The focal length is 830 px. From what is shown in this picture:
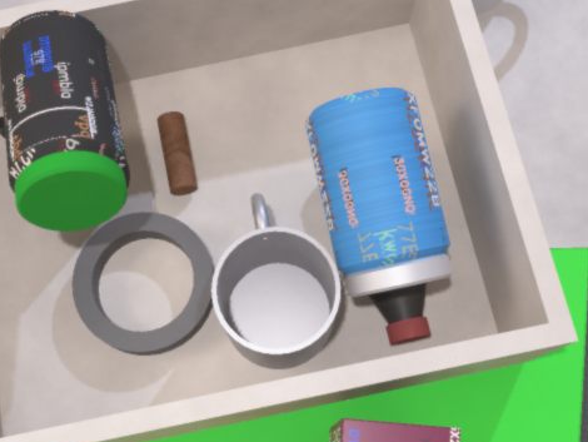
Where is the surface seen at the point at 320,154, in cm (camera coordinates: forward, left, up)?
(53.9, -1.7, 4.3)

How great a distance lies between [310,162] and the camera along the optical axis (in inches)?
25.98

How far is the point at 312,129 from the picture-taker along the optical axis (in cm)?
54.5

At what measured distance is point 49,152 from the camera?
18.97 inches

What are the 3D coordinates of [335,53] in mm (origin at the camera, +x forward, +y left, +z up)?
(686, -34, 138)

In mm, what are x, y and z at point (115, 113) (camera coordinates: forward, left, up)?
(527, 114, 69)

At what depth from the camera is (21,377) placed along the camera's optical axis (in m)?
0.614

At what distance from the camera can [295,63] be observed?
68.3 cm

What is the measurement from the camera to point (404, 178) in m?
0.521

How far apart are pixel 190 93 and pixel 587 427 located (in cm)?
88.4

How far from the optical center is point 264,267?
63.3 cm

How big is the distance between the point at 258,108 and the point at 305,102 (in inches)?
1.53

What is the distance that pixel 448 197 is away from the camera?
0.652 m

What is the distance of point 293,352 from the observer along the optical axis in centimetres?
52.8
